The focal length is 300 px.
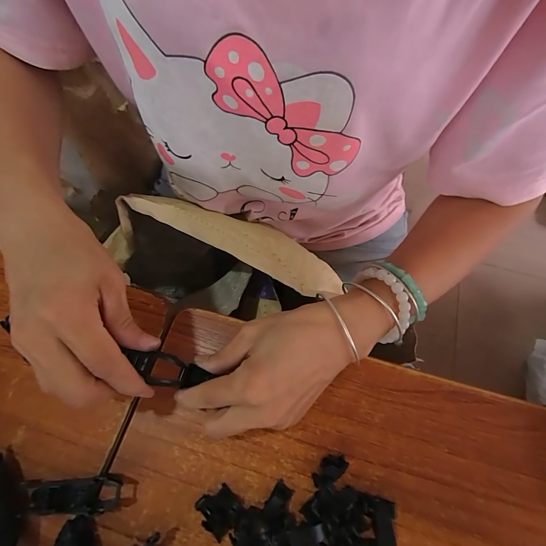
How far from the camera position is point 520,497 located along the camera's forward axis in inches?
7.78

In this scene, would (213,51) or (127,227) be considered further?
(127,227)

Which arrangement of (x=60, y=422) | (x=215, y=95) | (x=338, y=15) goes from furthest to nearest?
(x=60, y=422)
(x=215, y=95)
(x=338, y=15)

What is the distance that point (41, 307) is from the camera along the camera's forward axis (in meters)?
0.147

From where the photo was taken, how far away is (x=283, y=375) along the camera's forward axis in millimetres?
172

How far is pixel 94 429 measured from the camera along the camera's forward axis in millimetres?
222

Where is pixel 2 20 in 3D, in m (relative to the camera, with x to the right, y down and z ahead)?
(-0.181, -0.169, 0.199)

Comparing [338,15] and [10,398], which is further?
[10,398]

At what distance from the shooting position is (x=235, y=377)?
17.8 cm

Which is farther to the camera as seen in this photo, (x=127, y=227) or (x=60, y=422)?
(x=127, y=227)

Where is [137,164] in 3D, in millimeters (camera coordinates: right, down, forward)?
(-205, -165, 451)

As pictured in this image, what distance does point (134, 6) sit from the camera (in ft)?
0.467

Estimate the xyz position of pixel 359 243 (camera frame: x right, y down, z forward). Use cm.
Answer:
(11.5, -3.9, 39.5)

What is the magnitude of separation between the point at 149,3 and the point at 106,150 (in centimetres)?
32.0

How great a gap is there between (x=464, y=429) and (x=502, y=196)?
6.75 inches

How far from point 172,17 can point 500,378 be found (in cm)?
105.9

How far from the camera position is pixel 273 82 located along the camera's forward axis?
156mm

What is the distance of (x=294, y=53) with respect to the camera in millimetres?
138

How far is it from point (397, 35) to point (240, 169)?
0.493 ft

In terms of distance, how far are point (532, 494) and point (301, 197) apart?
266 millimetres

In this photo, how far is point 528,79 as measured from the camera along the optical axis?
0.158m

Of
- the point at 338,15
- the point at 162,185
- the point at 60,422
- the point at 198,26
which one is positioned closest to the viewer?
the point at 338,15

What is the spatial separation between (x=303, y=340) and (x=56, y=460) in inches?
7.95
